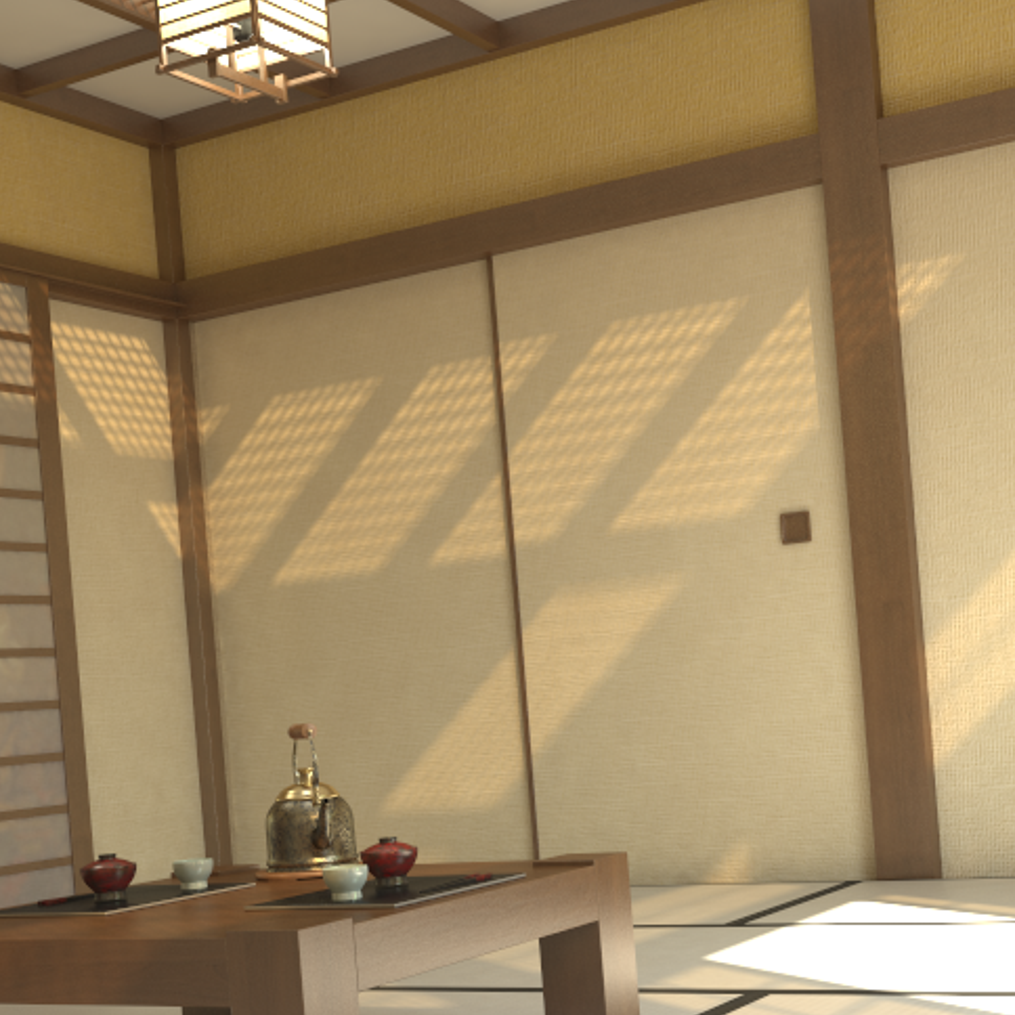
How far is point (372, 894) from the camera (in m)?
3.127
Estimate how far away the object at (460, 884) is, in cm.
311.0
